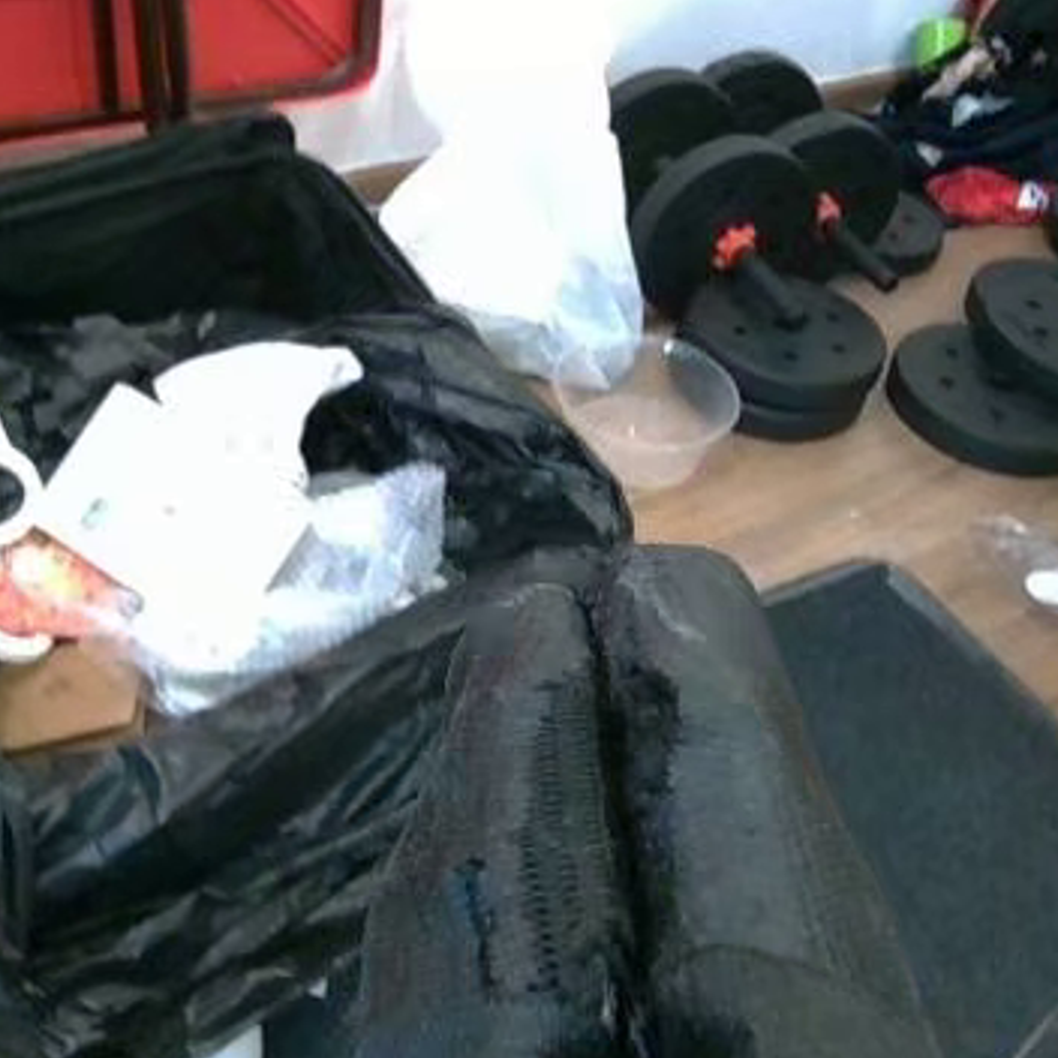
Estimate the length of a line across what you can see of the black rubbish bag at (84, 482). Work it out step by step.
Physical size ≈ 50.8 cm
Edges: (14, 183), (214, 1034)
Size in pixels = √((214 - 14)² + (1034 - 183)²) = 874 px
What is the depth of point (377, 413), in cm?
79.9
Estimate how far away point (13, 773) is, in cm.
55.6
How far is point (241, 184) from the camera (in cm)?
85.8
